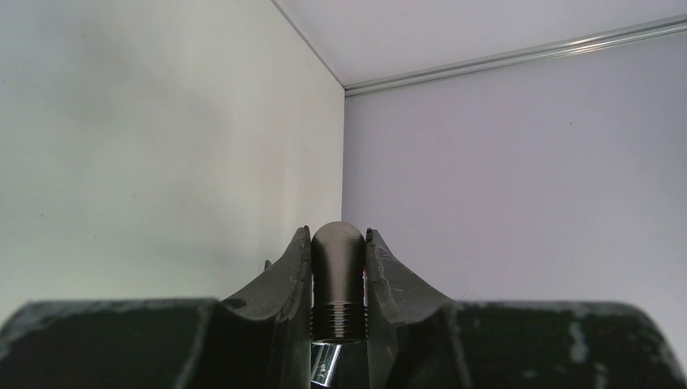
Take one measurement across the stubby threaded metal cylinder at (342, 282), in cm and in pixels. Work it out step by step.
Physical span ≈ 1.3 cm
Edge pixels: (313, 282), (363, 282)
Apparent span = 363 − 313 = 50 px
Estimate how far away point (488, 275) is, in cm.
81.2
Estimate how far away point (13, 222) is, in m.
0.293
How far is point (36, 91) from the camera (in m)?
0.314
